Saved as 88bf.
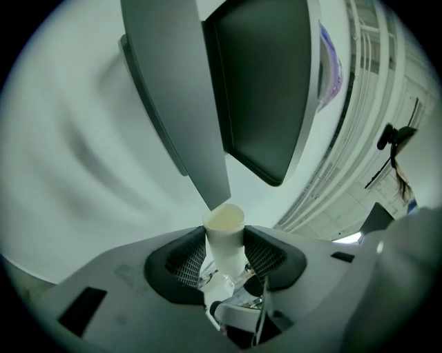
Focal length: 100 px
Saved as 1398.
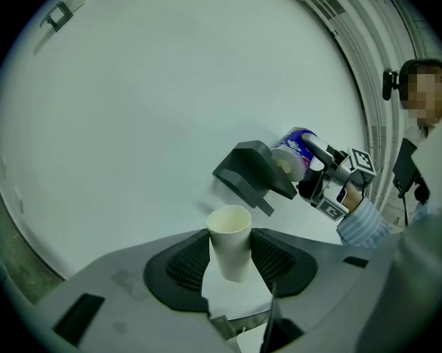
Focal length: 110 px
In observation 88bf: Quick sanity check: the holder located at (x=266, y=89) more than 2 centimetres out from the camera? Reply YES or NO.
YES
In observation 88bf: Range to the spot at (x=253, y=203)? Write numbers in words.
Thirty-six centimetres
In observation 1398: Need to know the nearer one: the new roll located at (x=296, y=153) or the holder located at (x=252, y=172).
The new roll
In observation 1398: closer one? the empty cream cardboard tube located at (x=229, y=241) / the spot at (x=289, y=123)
The empty cream cardboard tube located at (x=229, y=241)
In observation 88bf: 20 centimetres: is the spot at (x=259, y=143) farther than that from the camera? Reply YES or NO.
NO
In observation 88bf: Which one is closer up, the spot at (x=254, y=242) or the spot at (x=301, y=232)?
The spot at (x=254, y=242)
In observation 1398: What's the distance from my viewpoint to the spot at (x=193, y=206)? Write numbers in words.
Twenty-five centimetres
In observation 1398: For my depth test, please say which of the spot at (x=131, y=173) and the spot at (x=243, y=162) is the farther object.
The spot at (x=243, y=162)
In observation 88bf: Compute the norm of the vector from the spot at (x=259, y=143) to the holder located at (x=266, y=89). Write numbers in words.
Four centimetres
